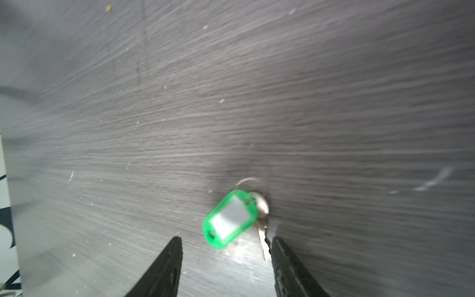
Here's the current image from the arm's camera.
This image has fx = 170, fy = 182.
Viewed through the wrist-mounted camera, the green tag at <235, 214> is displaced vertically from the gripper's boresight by 0.01m up.
